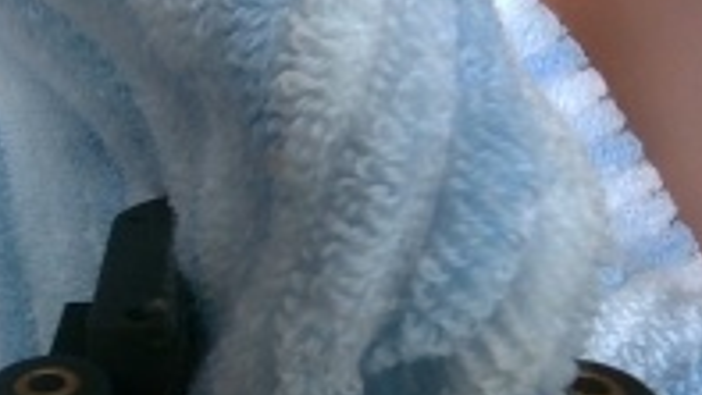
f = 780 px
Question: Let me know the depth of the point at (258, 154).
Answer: 7.8 cm

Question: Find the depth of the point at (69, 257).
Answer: 12.4 cm

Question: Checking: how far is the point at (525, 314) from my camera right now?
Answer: 7.3 cm

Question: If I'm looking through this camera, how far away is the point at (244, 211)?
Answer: 8.2 cm

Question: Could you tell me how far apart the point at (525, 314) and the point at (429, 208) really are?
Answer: 1.3 cm

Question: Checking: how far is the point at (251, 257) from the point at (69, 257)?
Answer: 5.7 cm

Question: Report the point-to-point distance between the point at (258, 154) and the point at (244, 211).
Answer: 0.7 cm

